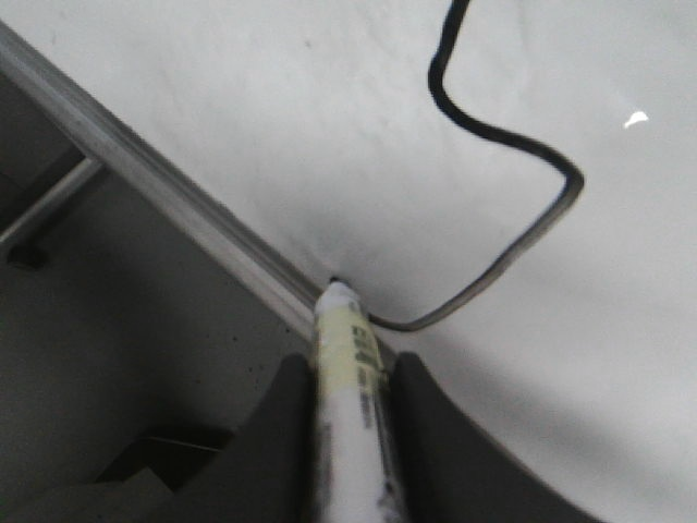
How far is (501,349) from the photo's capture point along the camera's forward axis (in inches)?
6.08

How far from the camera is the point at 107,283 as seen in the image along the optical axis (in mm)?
1142

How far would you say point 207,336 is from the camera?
3.552 feet

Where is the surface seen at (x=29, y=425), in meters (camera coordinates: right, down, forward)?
(-0.662, 0.359, 1.102)

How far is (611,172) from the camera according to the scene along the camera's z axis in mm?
127

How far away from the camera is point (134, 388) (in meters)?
1.126

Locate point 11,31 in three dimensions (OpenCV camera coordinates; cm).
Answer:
(-13.5, -8.7, 21.3)

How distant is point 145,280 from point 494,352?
1.065 metres

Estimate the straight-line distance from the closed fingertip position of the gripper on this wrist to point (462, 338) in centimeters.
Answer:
5.3

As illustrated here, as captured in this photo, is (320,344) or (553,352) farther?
(553,352)

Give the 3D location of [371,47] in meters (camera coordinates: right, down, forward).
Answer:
(0.005, -0.054, 0.144)

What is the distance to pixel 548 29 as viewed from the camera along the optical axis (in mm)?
123

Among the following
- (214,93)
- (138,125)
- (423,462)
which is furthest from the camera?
(138,125)

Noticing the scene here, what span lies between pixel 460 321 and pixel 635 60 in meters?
0.080

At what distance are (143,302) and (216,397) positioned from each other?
252 millimetres

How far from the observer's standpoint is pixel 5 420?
110.8cm

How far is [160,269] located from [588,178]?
1.062 metres

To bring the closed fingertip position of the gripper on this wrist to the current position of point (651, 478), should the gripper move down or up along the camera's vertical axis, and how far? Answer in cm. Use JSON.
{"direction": "down", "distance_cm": 3.0}

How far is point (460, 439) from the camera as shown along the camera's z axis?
79 mm

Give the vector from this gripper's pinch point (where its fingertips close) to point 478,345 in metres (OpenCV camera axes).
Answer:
(0.036, -0.004, 0.040)

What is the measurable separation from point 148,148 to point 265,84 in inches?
2.35

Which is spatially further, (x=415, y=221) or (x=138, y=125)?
(x=138, y=125)

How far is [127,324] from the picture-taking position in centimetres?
114.3

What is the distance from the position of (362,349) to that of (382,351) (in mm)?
63

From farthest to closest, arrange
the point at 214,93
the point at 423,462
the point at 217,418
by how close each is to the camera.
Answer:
the point at 217,418 > the point at 214,93 > the point at 423,462

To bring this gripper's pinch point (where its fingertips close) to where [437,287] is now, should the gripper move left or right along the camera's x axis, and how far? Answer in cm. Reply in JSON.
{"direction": "right", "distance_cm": 2.4}
